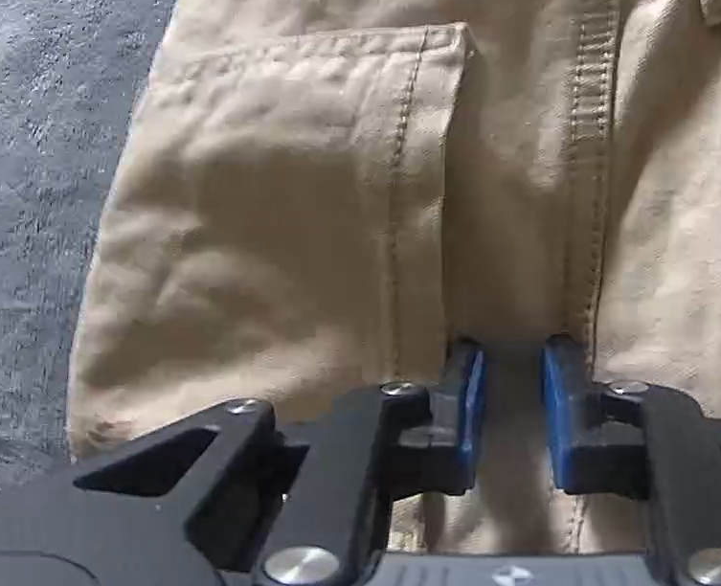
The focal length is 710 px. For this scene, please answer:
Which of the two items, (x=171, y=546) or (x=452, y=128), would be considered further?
(x=452, y=128)

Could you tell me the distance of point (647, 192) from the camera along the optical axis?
0.400 feet

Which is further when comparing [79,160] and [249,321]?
[79,160]

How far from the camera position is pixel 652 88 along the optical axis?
12.4 centimetres

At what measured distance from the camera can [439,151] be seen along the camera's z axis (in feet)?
0.425

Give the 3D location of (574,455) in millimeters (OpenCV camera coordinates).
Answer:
(26, 21, 88)

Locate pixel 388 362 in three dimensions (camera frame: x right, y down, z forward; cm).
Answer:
(0.5, 1.3, 13.2)

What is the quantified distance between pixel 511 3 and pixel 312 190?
0.185ft

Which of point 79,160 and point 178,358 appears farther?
point 79,160

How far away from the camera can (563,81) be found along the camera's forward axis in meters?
0.131

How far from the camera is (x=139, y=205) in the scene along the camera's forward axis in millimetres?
159

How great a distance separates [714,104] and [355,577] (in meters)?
0.106

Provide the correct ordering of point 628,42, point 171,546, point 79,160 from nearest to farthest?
1. point 171,546
2. point 628,42
3. point 79,160

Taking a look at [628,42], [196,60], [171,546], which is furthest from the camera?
[196,60]

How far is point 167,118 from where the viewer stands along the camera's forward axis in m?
0.164

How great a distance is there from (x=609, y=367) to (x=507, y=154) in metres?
0.044

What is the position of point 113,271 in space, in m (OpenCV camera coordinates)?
(-0.056, -0.003, 0.157)

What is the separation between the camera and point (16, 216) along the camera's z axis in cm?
28.0

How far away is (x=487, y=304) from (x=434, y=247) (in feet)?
0.048

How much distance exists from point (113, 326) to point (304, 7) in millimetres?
84

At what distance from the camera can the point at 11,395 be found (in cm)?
24.8

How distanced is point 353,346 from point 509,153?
4.6cm

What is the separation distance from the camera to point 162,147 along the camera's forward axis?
0.525ft
